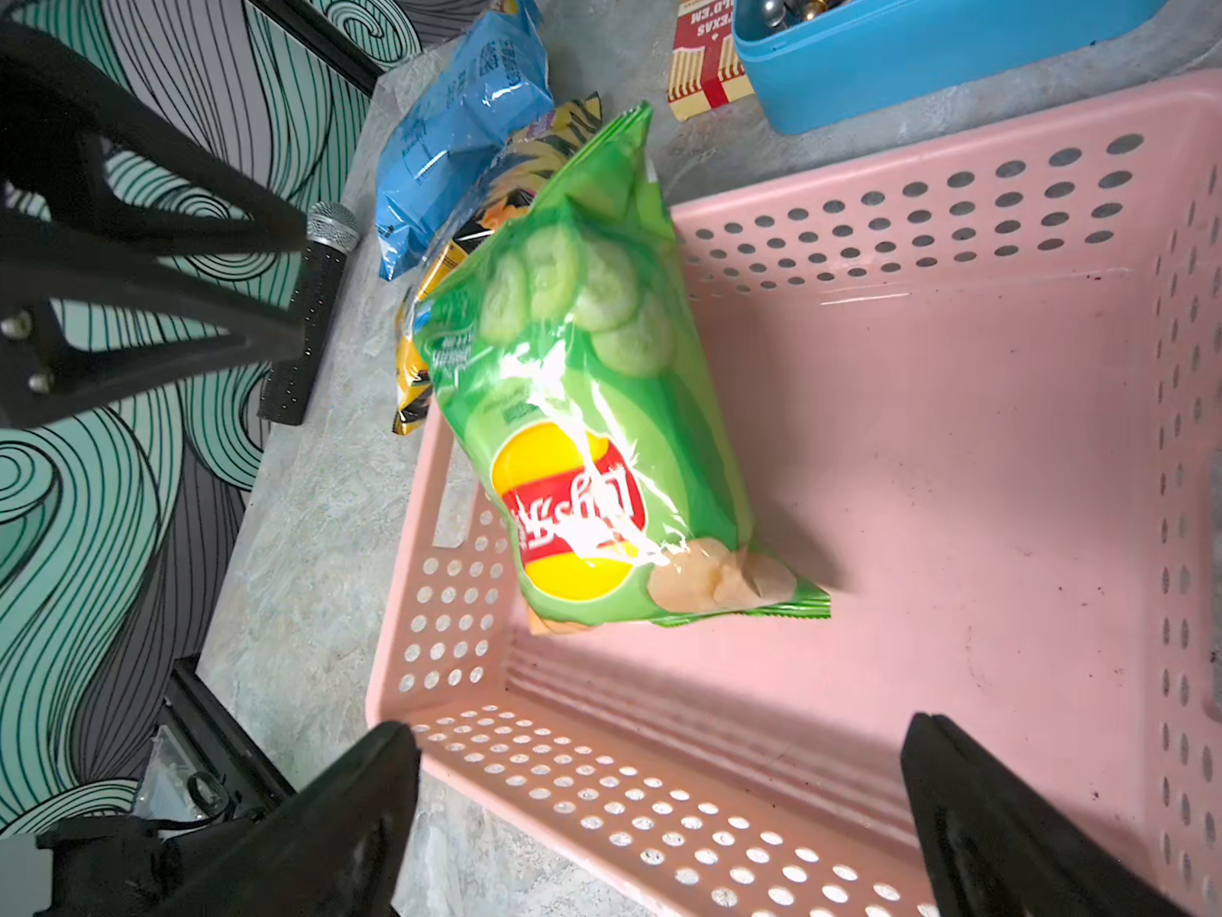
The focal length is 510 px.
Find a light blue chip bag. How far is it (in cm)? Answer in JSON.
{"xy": [487, 97], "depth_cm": 36.9}
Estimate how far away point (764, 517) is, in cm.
25.9
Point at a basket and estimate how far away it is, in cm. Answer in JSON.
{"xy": [1007, 319], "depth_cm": 21.8}
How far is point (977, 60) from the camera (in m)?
0.241
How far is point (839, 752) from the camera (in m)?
0.224
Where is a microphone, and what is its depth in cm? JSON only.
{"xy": [329, 218], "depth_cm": 54.8}
